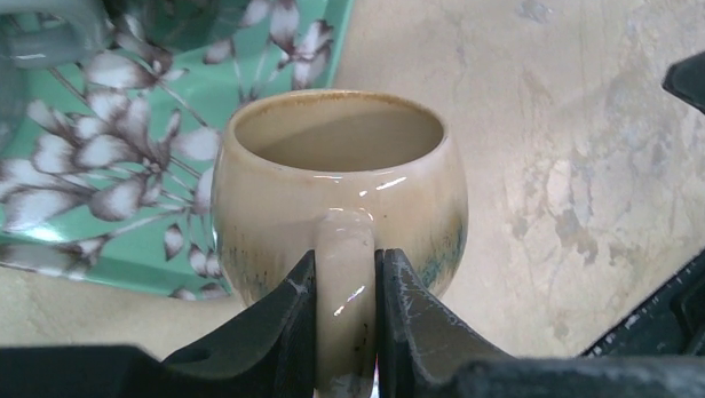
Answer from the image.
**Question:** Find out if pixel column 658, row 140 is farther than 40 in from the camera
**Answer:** No.

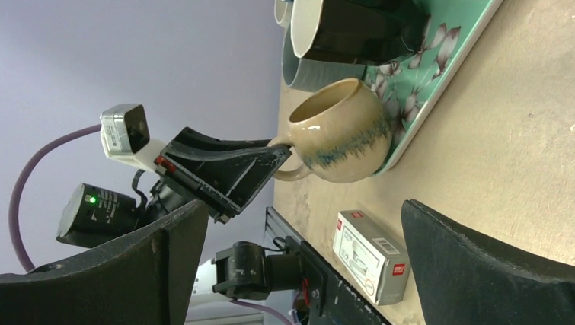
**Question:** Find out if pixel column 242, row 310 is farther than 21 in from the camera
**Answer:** Yes.

